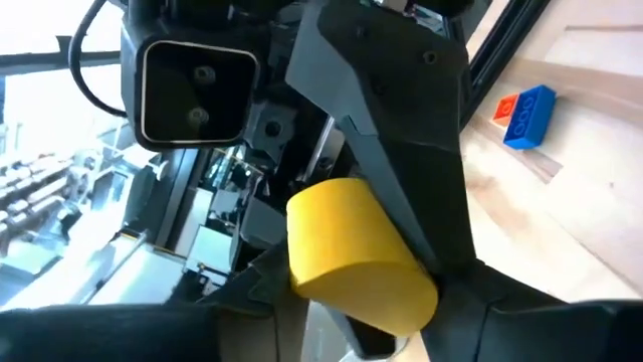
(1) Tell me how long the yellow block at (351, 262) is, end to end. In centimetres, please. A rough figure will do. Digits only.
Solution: 5
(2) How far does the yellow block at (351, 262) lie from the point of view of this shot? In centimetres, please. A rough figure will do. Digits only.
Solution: 7
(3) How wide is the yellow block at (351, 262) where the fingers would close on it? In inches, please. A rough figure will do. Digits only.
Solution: 1
